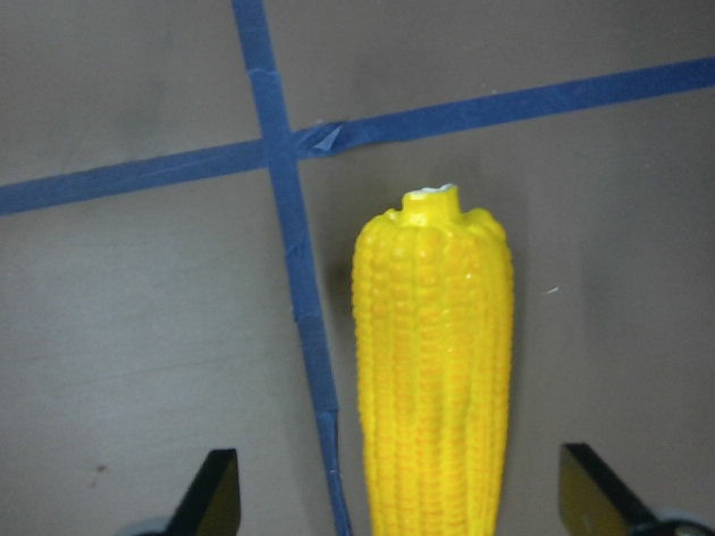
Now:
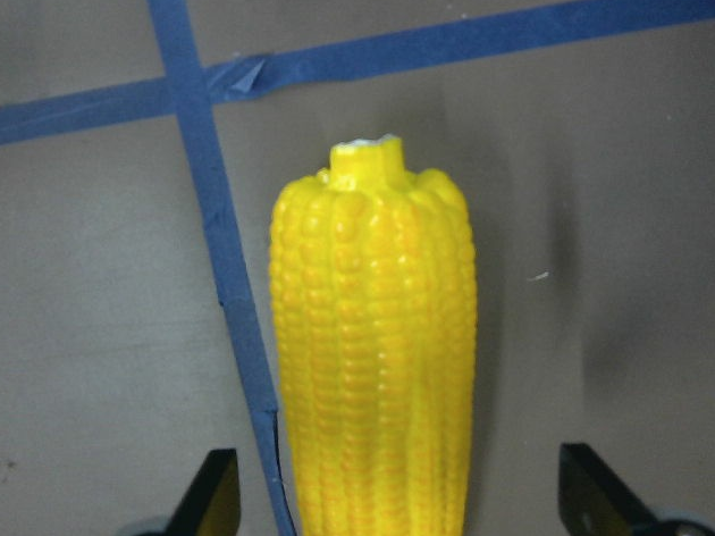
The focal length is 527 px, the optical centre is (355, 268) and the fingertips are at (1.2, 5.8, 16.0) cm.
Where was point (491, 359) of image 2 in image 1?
[519, 357]
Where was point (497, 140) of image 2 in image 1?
[519, 184]
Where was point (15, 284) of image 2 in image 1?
[122, 308]
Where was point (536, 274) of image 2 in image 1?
[549, 288]
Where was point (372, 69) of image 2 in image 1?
[424, 132]
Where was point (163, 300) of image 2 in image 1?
[248, 318]
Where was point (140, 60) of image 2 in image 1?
[241, 126]
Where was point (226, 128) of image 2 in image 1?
[308, 178]
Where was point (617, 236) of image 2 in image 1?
[610, 258]
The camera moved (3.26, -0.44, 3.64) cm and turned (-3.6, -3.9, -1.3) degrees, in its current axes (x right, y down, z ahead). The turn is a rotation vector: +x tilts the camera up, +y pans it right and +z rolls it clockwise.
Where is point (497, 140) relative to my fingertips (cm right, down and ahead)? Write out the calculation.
Same point in image 1: (519, 184)
Lens distortion: small
Corrected for the turn = (519, 184) rotated by (3.6, 3.9, 1.3) degrees = (564, 151)
Parallax in x = 564 - 497 = 67 px
Pixels from centre = 564 - 355 = 209 px
Depth = (focal length * move right - pixels from centre * move ahead) / parallax = (527 * 3.26 - 209 * 3.64) / 67 = (1718.02 - 760.76) / 67 = 957.26 / 67 = 14.3 cm
Right of the camera = (x - centre x) * depth / focal length = (497 - 355) * 14.3 / 527 = 3.9 cm
Down from the camera = (y - centre y) * depth / focal length = (140 - 268) * 14.3 / 527 = -3.5 cm
From the fingertips = (right, down, depth) - fingertips = (3.9, -3.5, 14.3) - (1.2, 5.8, 16.0) = (2.7, -9.3, -1.7) cm
If I closed now, would that point be between the fingertips? no
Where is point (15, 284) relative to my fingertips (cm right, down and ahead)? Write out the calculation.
Same point in image 1: (122, 308)
Lens distortion: small
Corrected for the turn = (122, 308) rotated by (3.6, 3.9, 1.3) degrees = (164, 269)
Parallax in x = 164 - 15 = 149 px
Pixels from centre = 164 - 355 = -191 px
Depth = (focal length * move right - pixels from centre * move ahead) / parallax = (527 * 3.26 - (-191) * 3.64) / 149 = (1718.02 - (-695.24)) / 149 = 2413.26 / 149 = 16.2 cm
Right of the camera = (x - centre x) * depth / focal length = (15 - 355) * 16.2 / 527 = -10.5 cm
Down from the camera = (y - centre y) * depth / focal length = (284 - 268) * 16.2 / 527 = 0.5 cm
From the fingertips = (right, down, depth) - fingertips = (-10.5, 0.5, 16.2) - (1.2, 5.8, 16.0) = (-11.7, -5.3, 0.2) cm
If I closed now, would that point be between the fingertips? no
